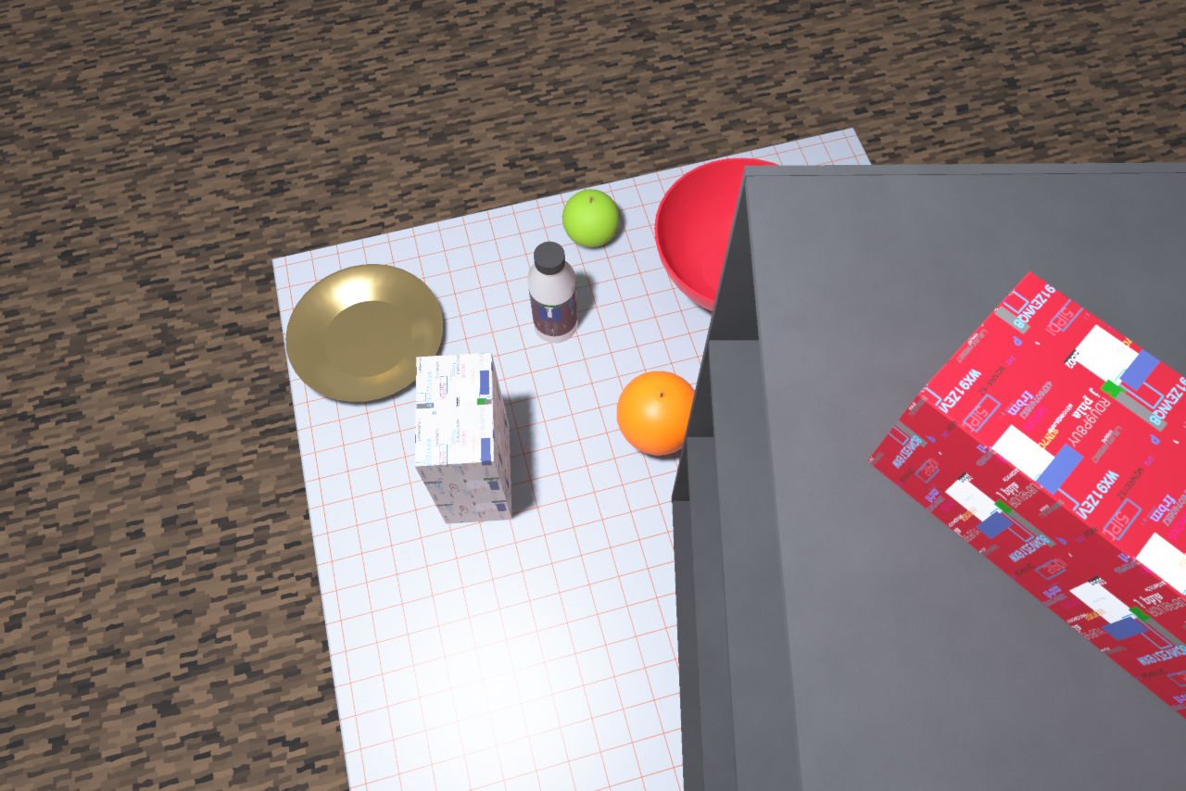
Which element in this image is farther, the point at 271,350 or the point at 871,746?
the point at 271,350

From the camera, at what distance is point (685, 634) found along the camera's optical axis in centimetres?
83.5

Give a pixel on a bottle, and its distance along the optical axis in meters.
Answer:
(552,294), 0.882 meters

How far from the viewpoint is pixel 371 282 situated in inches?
38.97

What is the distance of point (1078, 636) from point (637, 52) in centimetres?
184.8

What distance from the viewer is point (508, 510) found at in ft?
2.83

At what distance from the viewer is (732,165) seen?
983 mm

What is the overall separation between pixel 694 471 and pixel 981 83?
160.3 cm

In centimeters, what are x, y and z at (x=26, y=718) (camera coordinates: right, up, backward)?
(-88.7, -50.6, -141.0)

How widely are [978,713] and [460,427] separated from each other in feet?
1.64

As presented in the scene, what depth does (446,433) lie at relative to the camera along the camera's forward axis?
75.0cm

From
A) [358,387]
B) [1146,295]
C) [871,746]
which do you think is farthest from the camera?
[358,387]

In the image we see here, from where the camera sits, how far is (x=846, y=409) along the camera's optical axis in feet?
1.25

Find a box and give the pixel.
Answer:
(462, 437)

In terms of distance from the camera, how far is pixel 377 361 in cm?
95.9

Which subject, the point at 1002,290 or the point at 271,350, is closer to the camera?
the point at 1002,290

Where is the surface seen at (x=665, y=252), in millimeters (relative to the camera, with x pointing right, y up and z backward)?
(78, 154, -969)

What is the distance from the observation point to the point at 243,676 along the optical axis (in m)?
1.43

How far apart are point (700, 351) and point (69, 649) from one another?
1.17 metres
